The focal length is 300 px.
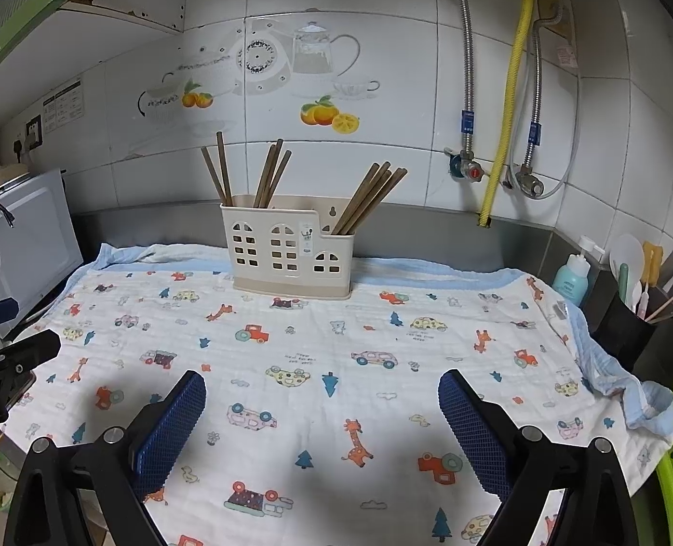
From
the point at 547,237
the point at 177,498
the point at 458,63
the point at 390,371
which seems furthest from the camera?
the point at 547,237

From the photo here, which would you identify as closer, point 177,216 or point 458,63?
point 458,63

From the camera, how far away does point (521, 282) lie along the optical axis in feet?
1.575

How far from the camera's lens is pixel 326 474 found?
21.9 centimetres

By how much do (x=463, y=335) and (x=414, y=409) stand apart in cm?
15.3

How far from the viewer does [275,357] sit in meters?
0.343

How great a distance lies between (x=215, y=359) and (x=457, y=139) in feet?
1.721

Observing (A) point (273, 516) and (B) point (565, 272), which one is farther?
(B) point (565, 272)

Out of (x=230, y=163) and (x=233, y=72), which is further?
(x=230, y=163)

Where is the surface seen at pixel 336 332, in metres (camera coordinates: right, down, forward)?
(0.001, 0.079, 0.388)

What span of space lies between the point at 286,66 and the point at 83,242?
62.8cm

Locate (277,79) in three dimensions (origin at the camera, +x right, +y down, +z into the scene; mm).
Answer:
(-95, -334, 423)

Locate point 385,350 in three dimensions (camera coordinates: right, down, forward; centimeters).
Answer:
(6.3, 9.7, 36.3)

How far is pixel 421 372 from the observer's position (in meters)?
0.331

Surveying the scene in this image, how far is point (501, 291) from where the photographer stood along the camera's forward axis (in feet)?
1.614

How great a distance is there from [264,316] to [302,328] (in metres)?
0.061

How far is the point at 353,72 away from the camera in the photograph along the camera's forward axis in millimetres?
418

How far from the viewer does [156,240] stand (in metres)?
0.544

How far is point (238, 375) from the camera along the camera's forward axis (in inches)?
12.39

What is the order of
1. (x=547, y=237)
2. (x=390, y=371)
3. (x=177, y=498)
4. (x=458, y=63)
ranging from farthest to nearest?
(x=547, y=237), (x=458, y=63), (x=390, y=371), (x=177, y=498)

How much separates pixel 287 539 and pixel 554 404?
0.339 metres

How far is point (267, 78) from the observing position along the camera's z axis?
422 millimetres

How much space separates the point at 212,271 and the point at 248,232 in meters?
0.154
